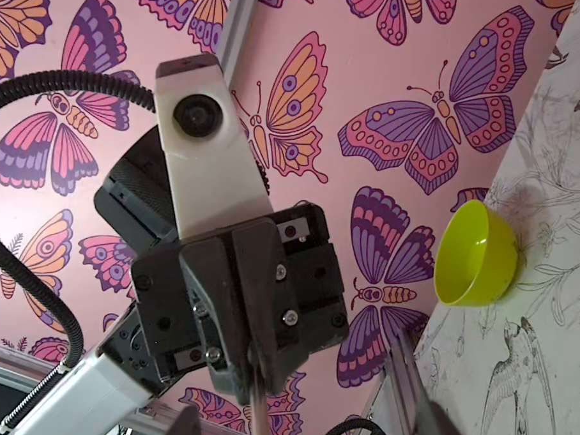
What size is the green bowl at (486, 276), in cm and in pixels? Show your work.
Real size ≈ 9.5 cm
Edges: (462, 306), (492, 210)
Apparent size = √((492 − 462)² + (306 − 210)²) = 101 px
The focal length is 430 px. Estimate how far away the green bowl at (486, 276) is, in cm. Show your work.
Distance from the camera = focal length × real size / apparent size = 430 × 9.5 / 101 = 40.4 cm
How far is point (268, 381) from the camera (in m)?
0.14
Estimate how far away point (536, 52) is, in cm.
59.2
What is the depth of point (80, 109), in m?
0.64
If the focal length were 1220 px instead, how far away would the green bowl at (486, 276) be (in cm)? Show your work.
Distance from the camera = focal length × real size / apparent size = 1220 × 9.5 / 101 = 114.8 cm
